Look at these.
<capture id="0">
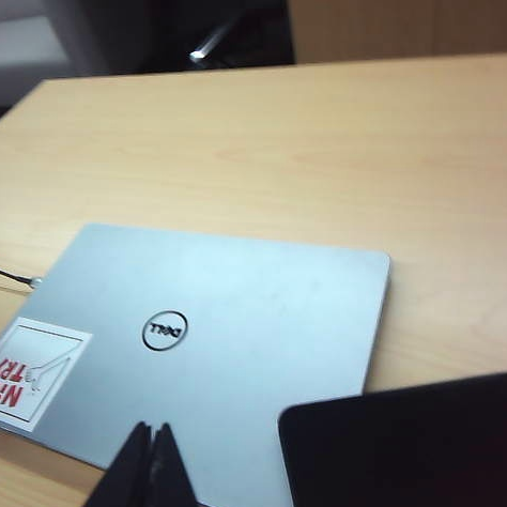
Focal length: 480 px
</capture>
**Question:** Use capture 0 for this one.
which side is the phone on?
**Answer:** Right.

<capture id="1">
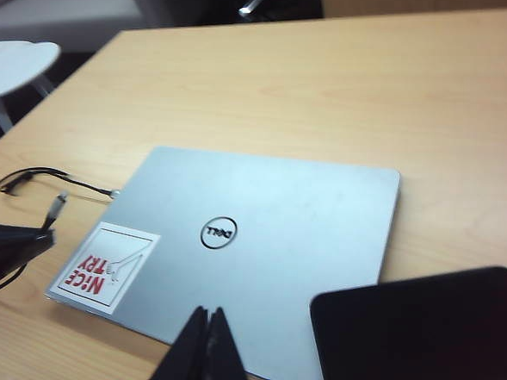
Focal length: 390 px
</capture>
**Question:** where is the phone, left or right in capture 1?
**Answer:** Right.

